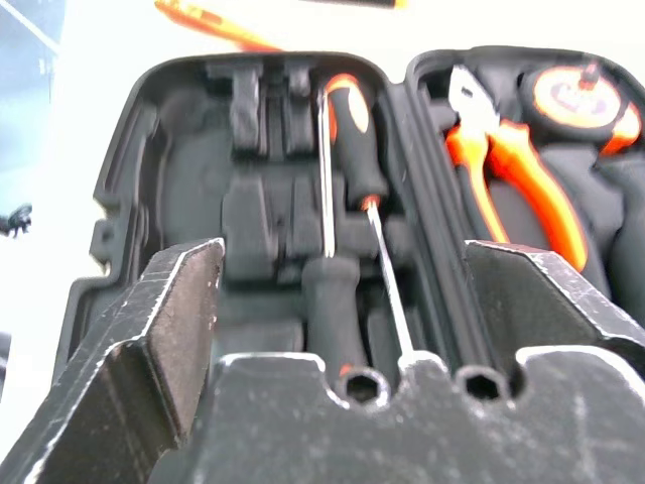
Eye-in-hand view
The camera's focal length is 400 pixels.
- Out of the surface at <501, 270> and the surface at <59, 66>, which is closer in?
A) the surface at <501, 270>
B) the surface at <59, 66>
- A
- Out of the surface at <262, 48> and the surface at <379, 263>, which is closer in?
A) the surface at <262, 48>
B) the surface at <379, 263>
- B
- Out of the surface at <44, 273> and the surface at <209, 266>, which is closer in?
A) the surface at <44, 273>
B) the surface at <209, 266>
- B
